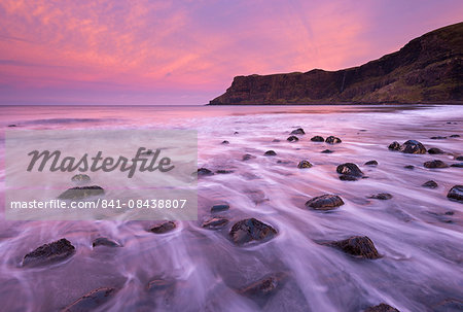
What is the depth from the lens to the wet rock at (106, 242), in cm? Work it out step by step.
Opposite edges: (92, 244), (120, 244)
True size across the view ≈ 29.2 cm
Size in the image = 120 − 92 = 28 px
Focal length ≈ 230 px
Distance = focal length × true size ÷ size in the image = 230 × 29.2 ÷ 28 = 239.9 cm
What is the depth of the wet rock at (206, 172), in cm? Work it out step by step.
Opposite edges: (197, 172), (213, 172)
True size across the view ≈ 35.6 cm
Size in the image = 213 − 197 = 16 px
Distance = focal length × true size ÷ size in the image = 230 × 35.6 ÷ 16 = 511.8 cm
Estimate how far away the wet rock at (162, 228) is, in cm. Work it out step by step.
Opposite edges: (150, 232), (175, 222)
True size across the view ≈ 31.2 cm
Size in the image = √((175 − 150)² + (232 − 222)²) = 27 px
Distance = focal length × true size ÷ size in the image = 230 × 31.2 ÷ 27 = 265.8 cm
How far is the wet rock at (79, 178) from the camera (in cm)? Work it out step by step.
Opposite edges: (71, 178), (90, 178)
True size across the view ≈ 38.3 cm
Size in the image = 90 − 71 = 19 px
Distance = focal length × true size ÷ size in the image = 230 × 38.3 ÷ 19 = 463.6 cm
